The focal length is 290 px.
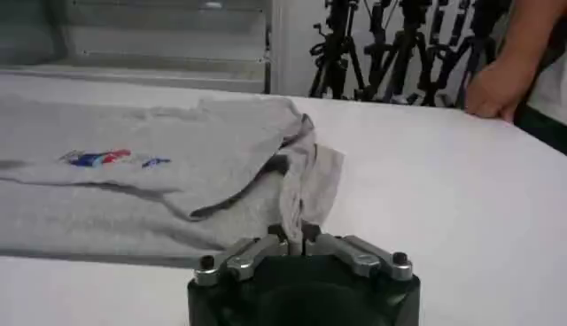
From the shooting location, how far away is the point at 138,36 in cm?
127.4

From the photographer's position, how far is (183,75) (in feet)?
3.464

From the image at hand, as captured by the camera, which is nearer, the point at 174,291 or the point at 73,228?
the point at 174,291

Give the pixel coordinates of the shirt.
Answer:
(306, 191)

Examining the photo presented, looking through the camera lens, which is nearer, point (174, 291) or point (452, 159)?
point (174, 291)

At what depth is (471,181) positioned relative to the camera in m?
0.341

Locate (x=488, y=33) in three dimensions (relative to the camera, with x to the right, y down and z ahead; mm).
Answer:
(735, -493, 1058)

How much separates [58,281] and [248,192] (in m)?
0.156

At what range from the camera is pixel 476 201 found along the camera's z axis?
304mm

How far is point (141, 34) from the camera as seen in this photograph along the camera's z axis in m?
1.269

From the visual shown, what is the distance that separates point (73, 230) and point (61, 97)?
447 mm

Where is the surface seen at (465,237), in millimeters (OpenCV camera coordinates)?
(156, 60, 254)

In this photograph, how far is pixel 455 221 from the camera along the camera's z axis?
0.274 metres

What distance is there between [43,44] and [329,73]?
1155 mm

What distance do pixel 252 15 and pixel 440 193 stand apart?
3.869 feet

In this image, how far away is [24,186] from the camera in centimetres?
28.7

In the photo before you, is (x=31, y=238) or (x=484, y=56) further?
(x=484, y=56)

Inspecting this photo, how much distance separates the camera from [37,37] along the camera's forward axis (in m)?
1.149
